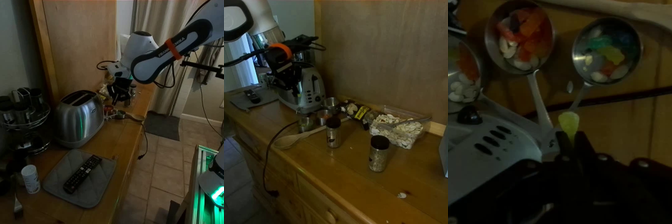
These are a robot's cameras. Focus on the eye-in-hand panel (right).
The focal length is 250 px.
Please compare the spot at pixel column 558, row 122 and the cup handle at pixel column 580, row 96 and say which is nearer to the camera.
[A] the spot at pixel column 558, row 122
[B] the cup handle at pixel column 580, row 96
[B] the cup handle at pixel column 580, row 96
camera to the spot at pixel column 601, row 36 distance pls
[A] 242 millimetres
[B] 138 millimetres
[A] 242 millimetres
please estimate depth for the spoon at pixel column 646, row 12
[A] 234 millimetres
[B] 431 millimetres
[A] 234 millimetres
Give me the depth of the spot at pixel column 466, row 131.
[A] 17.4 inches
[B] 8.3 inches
[B] 8.3 inches
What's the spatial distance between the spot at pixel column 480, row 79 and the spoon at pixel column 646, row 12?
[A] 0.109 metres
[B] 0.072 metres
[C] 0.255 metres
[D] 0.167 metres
[D] 0.167 metres
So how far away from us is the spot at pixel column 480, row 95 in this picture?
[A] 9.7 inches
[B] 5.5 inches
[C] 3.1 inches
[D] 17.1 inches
[A] 9.7 inches
